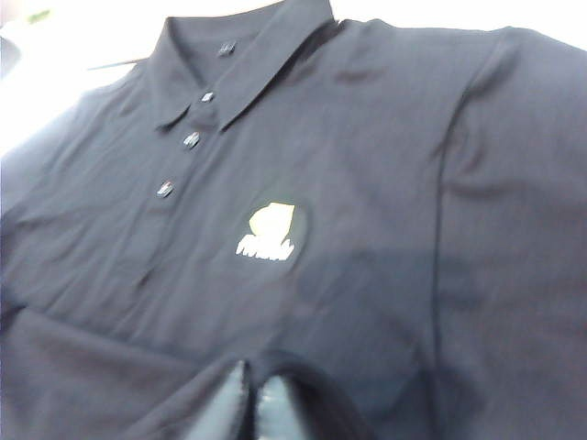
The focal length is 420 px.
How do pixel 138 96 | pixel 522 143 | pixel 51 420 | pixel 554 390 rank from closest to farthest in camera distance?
pixel 554 390, pixel 522 143, pixel 51 420, pixel 138 96

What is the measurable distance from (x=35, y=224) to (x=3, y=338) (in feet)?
0.370

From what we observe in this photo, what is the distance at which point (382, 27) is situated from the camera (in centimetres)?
30.2

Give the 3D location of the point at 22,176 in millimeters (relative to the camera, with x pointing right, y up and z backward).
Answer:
(-314, 48, -476)

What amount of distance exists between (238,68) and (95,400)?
10.95 inches

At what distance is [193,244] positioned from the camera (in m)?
0.291

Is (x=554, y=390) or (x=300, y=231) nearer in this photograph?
(x=554, y=390)

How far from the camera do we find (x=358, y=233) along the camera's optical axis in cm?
23.2

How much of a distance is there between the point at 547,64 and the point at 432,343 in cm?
16.3

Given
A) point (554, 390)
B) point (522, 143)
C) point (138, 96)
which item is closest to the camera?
point (554, 390)

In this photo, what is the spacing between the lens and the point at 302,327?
22.4 cm

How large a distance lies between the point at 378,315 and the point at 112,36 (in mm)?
516

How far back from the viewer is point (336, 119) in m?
0.282

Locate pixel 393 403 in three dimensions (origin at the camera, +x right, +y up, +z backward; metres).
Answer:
(0.042, -0.082, -0.185)

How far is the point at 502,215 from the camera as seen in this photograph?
0.197m

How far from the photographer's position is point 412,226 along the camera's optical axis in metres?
0.217

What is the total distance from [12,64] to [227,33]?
50.3cm

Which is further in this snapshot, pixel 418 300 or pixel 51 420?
pixel 51 420

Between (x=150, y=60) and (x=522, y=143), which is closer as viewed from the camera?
(x=522, y=143)

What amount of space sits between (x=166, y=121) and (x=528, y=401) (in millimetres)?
345

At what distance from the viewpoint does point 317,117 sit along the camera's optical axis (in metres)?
0.292

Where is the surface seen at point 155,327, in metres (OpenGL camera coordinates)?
(-0.094, -0.072, -0.275)

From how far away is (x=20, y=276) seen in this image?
38.4cm
